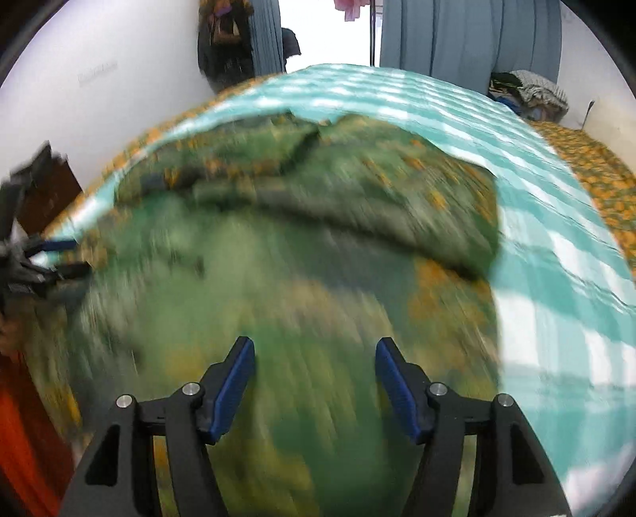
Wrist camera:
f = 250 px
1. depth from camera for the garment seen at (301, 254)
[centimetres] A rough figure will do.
18 cm
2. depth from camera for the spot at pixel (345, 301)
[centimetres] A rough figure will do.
15 cm
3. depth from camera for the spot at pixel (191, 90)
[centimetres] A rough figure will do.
162 cm
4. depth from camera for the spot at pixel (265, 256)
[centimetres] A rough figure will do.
18 cm
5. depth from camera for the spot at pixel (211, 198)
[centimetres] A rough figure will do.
24 cm
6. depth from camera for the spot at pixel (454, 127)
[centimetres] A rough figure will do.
44 cm
